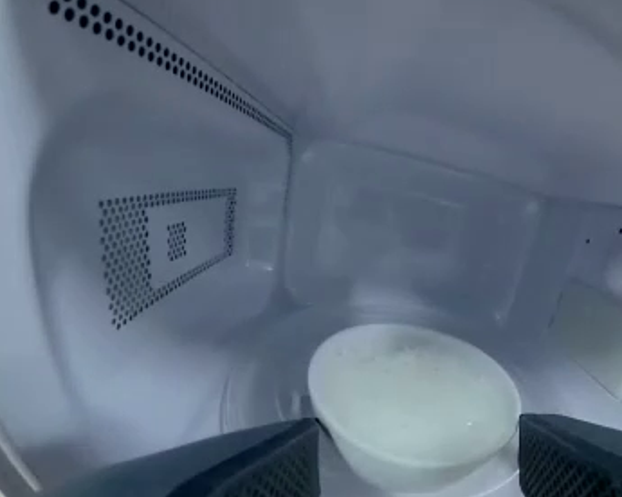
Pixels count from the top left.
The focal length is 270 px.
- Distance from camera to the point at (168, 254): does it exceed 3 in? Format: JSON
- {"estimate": true}
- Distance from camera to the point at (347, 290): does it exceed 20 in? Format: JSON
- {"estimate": false}
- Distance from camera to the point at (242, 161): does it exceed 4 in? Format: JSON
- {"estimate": true}
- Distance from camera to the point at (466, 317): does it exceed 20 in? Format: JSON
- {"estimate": false}
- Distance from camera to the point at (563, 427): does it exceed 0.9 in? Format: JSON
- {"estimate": true}
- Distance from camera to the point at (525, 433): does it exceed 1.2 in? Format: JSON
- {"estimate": true}
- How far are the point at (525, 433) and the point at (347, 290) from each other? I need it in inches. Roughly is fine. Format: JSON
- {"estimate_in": 9}
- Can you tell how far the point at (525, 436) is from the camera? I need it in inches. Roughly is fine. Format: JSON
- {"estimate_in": 2}
